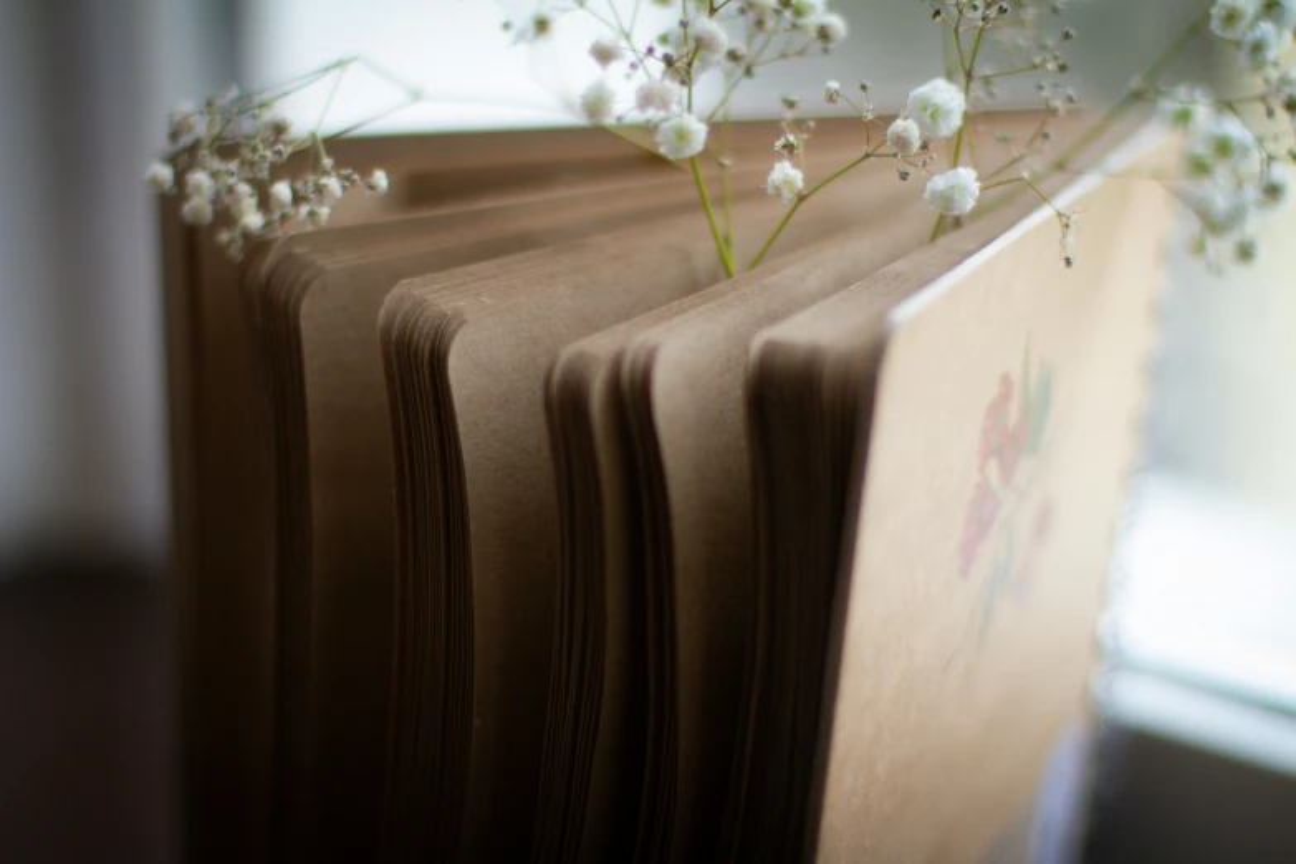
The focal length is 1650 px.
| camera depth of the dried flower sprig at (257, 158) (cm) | 31.7 |
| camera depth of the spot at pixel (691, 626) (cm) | 27.6 |
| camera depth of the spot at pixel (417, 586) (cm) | 30.6 |
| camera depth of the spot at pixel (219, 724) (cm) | 38.8 |
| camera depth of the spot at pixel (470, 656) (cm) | 30.1 |
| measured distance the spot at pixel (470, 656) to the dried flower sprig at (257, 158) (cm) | 10.4 |
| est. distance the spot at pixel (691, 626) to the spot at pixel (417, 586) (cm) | 5.8 |
